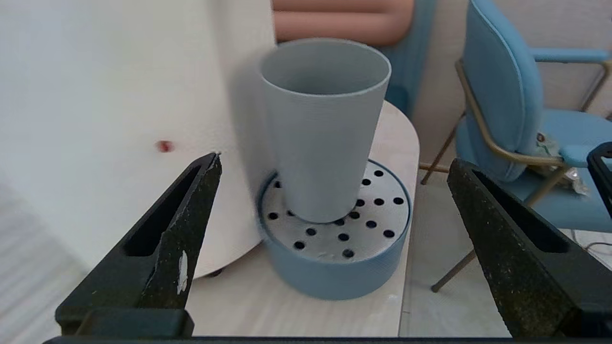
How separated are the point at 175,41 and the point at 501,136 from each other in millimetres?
714

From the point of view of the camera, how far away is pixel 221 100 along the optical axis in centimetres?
18.0

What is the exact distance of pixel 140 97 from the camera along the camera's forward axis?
154mm

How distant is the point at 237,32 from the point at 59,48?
8.6 centimetres

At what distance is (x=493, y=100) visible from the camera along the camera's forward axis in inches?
26.91

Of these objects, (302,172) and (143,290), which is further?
(302,172)

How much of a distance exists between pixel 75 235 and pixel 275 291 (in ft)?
0.494

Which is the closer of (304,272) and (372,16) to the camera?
(304,272)

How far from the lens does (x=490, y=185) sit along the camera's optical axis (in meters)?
0.104

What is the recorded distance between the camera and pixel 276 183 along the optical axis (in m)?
0.263

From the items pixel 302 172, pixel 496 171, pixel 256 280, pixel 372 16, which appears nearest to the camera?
pixel 302 172

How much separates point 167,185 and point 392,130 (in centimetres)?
29.7

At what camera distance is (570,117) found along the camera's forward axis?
0.987 metres

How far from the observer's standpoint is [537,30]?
0.987 metres

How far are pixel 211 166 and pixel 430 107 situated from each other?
1222 millimetres

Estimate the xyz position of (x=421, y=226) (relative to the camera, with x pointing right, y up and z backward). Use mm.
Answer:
(441, -195, -1189)

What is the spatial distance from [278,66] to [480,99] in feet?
2.440

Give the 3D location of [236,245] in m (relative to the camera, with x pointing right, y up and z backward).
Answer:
(-0.056, -0.056, -0.248)

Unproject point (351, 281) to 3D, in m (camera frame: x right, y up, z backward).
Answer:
(0.031, -0.074, -0.219)

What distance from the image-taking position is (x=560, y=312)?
0.216ft

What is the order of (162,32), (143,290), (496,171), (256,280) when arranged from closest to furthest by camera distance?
(143,290) → (162,32) → (256,280) → (496,171)

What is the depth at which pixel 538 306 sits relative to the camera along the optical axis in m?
0.072

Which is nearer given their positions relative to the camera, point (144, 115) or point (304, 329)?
point (144, 115)
